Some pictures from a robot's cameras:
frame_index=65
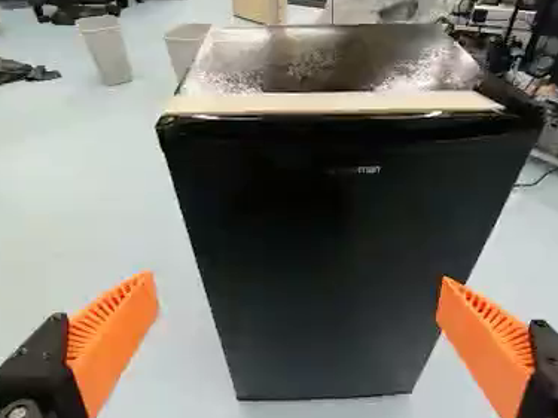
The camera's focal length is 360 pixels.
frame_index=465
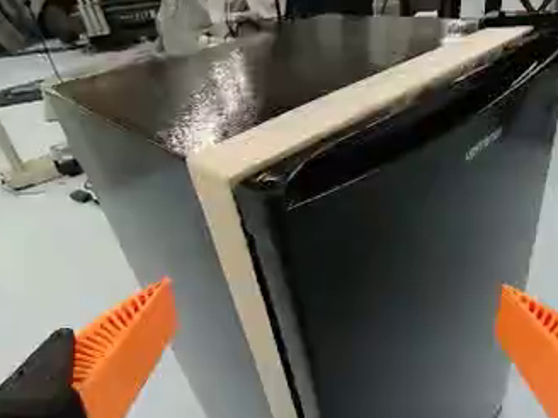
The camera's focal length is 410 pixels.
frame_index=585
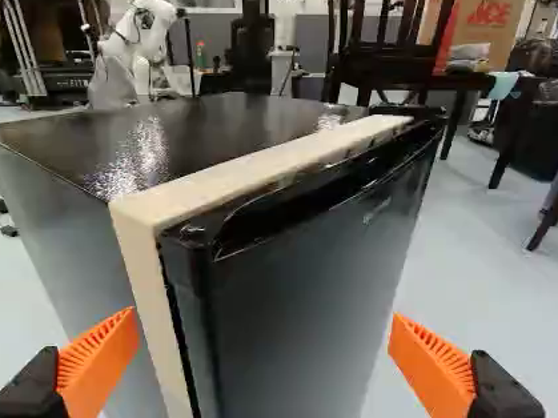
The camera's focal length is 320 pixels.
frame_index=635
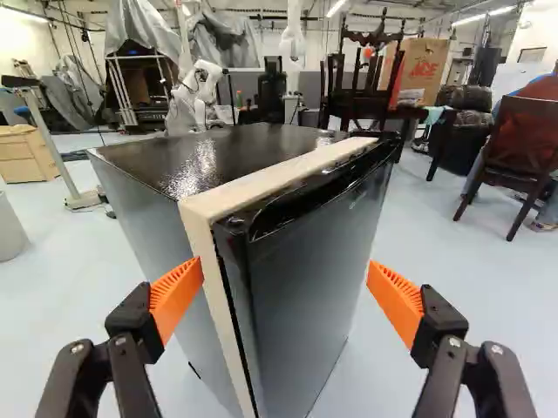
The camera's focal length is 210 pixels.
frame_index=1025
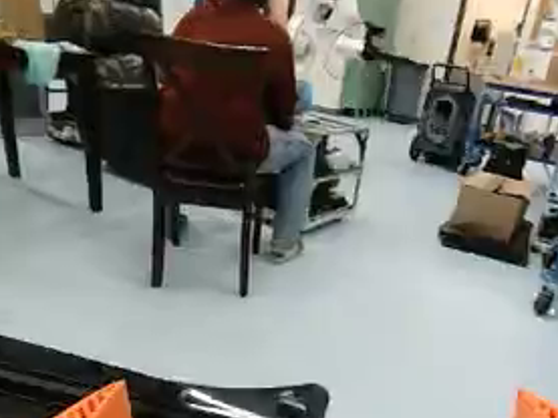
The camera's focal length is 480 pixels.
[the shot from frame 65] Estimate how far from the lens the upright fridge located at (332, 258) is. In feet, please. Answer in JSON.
{"estimate_ft": 1.9}
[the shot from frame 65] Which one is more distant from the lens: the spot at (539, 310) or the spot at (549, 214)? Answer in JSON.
{"estimate": "spot at (549, 214)"}
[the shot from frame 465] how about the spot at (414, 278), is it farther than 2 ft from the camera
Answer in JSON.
{"estimate": false}
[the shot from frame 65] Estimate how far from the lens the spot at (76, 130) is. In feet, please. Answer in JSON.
{"estimate_ft": 7.0}
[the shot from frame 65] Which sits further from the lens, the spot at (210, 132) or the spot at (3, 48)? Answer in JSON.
{"estimate": "spot at (3, 48)"}
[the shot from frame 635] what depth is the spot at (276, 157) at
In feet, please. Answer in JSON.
{"estimate_ft": 1.0}
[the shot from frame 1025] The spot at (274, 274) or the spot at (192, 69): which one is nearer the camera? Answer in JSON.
{"estimate": "spot at (192, 69)"}
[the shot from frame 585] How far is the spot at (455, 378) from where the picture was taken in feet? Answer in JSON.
{"estimate_ft": 0.4}
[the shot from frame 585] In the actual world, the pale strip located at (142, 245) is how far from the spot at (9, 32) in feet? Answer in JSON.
{"estimate_ft": 19.0}
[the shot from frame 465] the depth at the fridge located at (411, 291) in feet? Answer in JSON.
{"estimate_ft": 1.2}
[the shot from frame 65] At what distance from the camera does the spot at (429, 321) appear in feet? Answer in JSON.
{"estimate_ft": 2.3}
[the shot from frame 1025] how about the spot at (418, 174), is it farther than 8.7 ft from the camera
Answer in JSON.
{"estimate": true}
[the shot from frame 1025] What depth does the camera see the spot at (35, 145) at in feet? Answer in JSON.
{"estimate_ft": 12.4}
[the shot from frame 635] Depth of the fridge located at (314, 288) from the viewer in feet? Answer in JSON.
{"estimate_ft": 1.1}
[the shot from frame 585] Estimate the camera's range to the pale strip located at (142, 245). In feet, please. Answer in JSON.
{"estimate_ft": 0.6}
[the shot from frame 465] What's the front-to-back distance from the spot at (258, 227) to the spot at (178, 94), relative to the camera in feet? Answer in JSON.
{"estimate_ft": 0.5}
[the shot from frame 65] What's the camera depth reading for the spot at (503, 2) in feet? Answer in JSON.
{"estimate_ft": 6.9}
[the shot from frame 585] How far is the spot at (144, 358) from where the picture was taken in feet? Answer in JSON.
{"estimate_ft": 0.9}
